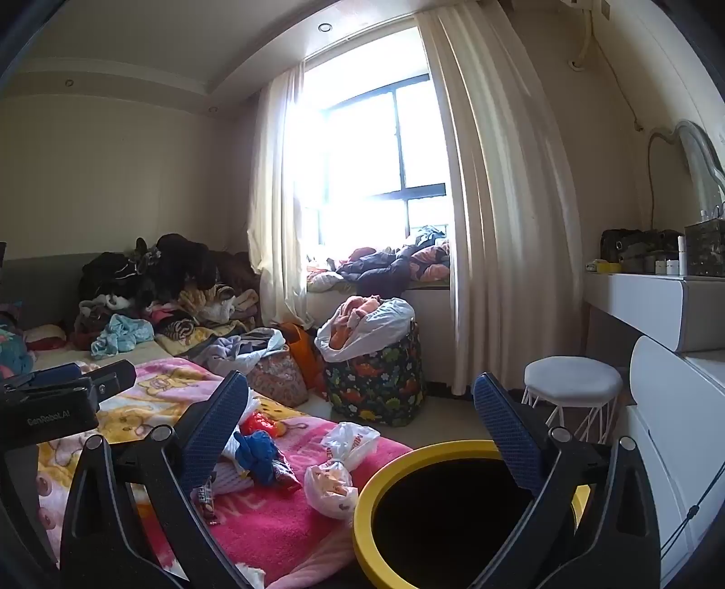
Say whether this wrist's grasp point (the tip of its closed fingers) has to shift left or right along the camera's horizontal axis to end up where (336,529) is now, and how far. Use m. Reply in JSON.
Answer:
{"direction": "left", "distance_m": 0.029}

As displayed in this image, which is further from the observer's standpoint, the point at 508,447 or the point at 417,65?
the point at 417,65

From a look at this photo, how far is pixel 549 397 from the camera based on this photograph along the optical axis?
23.44 inches

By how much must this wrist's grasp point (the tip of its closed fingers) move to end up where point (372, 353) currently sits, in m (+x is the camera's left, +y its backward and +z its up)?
(-0.051, -1.096, -0.209)

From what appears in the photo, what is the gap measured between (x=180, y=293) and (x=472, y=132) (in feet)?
6.465

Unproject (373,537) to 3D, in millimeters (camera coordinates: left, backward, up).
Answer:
(-12, -198, -235)

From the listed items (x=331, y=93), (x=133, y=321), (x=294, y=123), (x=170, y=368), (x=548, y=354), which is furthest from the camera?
(x=331, y=93)

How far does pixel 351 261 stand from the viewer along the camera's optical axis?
6.483ft

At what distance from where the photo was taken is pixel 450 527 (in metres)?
0.299

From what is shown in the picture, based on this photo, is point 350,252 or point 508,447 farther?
point 350,252

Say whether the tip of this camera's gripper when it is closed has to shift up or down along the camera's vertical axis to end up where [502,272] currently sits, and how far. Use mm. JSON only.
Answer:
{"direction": "up", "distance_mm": 157}

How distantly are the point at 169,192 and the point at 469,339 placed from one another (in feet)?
9.045

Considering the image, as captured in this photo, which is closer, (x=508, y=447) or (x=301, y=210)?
(x=508, y=447)

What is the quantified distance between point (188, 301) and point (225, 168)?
179.0 cm

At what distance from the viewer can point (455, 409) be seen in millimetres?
1356

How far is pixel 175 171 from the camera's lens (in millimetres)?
2072

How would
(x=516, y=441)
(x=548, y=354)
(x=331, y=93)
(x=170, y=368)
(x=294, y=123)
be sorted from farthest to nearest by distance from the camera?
(x=331, y=93), (x=294, y=123), (x=548, y=354), (x=170, y=368), (x=516, y=441)

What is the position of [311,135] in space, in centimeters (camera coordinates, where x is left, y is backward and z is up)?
(50.3, -248.3, 167.0)

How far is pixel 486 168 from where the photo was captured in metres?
1.147

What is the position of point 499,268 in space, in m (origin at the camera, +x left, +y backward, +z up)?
(-0.653, -1.197, 0.138)

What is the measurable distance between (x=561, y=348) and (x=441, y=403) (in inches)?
28.40

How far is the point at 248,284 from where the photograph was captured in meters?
1.955

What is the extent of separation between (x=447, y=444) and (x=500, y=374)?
1.081 metres

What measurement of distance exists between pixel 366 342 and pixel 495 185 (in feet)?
3.192

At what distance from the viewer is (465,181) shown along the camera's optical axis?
47.51 inches

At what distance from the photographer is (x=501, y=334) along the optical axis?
1.221 metres

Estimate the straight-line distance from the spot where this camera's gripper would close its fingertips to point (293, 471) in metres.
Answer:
0.289
